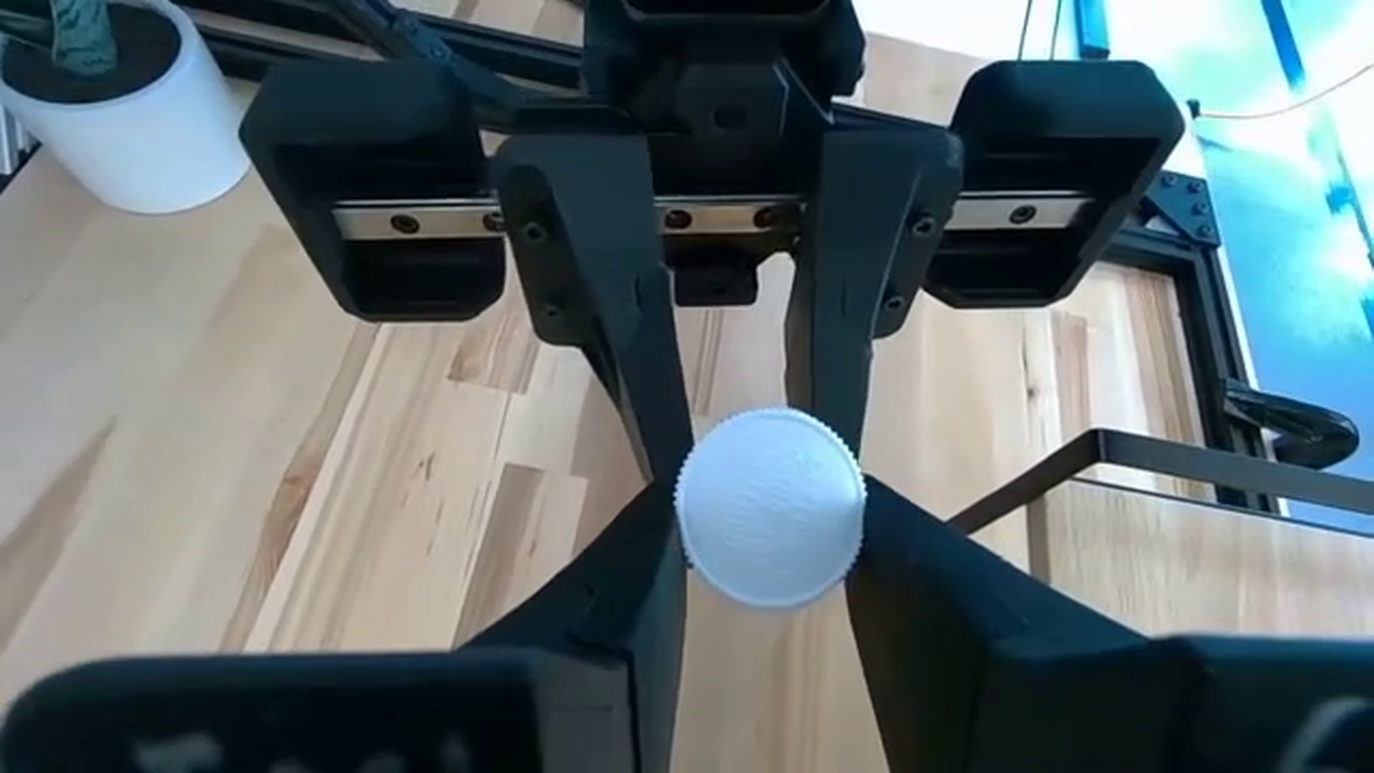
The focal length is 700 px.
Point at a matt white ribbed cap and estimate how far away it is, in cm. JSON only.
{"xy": [769, 492], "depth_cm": 9.3}
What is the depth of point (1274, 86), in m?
1.98
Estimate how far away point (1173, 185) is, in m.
0.48
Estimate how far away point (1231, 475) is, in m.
0.20
